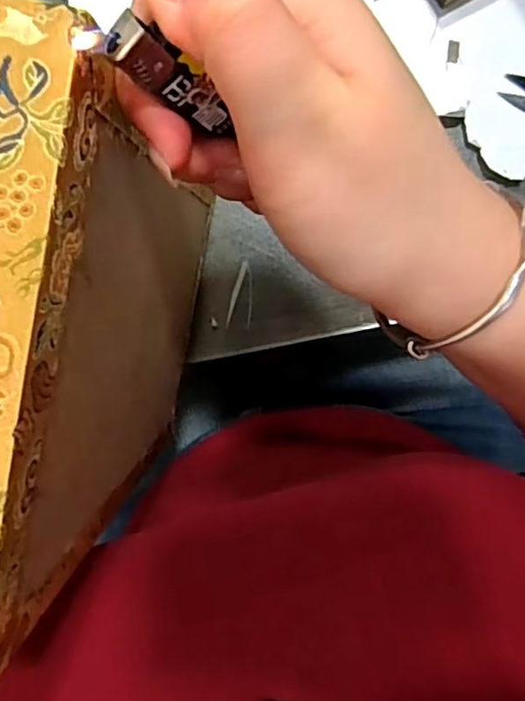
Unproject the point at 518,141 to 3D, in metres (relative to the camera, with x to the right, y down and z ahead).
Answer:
(0.167, -0.137, 0.391)

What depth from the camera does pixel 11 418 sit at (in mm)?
152

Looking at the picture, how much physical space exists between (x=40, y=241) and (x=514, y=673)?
18.4 centimetres

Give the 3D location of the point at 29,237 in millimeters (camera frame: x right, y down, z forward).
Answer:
(-55, -27, 146)

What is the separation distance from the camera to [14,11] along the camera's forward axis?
0.457 feet

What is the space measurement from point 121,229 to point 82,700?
165 millimetres

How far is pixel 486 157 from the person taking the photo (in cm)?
39.8

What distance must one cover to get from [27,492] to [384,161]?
0.418 ft

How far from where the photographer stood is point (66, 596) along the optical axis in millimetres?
268

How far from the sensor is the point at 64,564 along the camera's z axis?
0.220m

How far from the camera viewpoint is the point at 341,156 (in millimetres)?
146

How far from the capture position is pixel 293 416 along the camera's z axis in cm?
50.4

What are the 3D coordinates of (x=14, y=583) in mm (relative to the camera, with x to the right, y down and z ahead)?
(-67, 62, 172)

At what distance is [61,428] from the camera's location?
186 millimetres

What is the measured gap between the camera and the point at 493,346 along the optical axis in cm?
19.5
